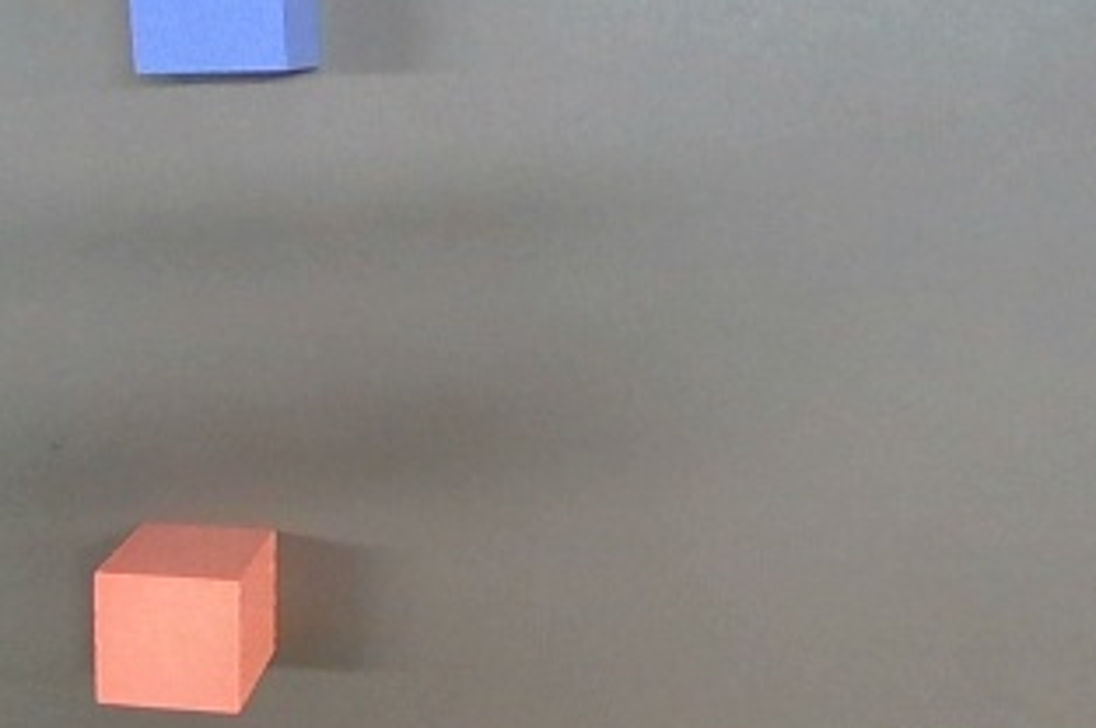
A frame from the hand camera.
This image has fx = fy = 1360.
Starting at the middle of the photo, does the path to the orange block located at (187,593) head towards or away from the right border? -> Away from
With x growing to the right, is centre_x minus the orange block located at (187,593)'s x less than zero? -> No
